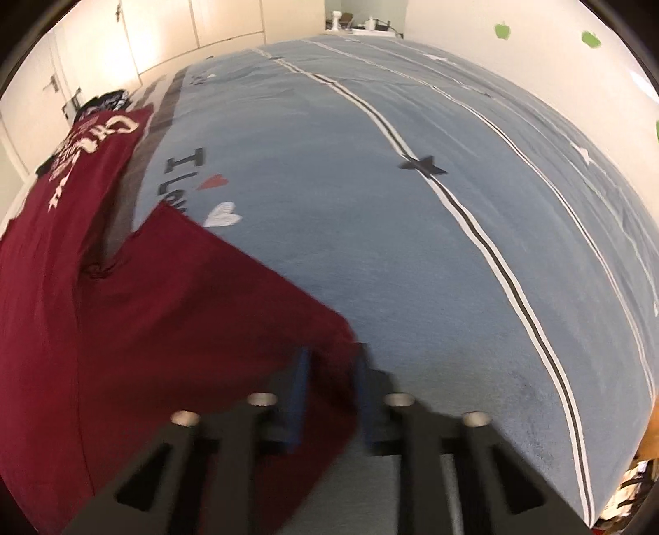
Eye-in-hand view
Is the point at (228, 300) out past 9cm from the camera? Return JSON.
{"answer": true}
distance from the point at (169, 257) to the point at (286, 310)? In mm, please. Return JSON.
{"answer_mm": 81}
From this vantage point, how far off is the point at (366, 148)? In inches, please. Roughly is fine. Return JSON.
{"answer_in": 7}
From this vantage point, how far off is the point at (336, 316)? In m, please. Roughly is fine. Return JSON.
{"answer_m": 0.12}
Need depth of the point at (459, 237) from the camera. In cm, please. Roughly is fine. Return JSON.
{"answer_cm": 14}
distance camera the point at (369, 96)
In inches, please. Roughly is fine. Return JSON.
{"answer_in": 10}
